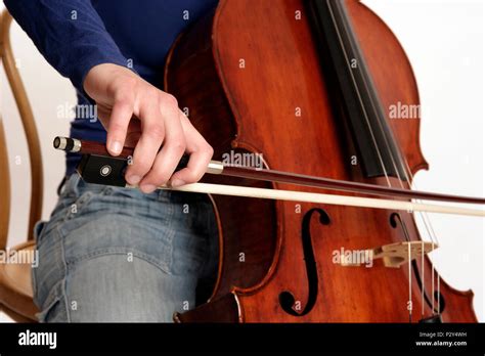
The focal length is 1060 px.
(1) Looking at this photo, what's the depth of the cello f-hole at (309, 266)? [cm]
Solution: 131 centimetres
(2) What is the longest dimension of the cello f-hole at (309, 266)? [cm]
Solution: 13 centimetres
(3) Camera-to-jeans at (122, 255) range? [cm]
Solution: 132 centimetres
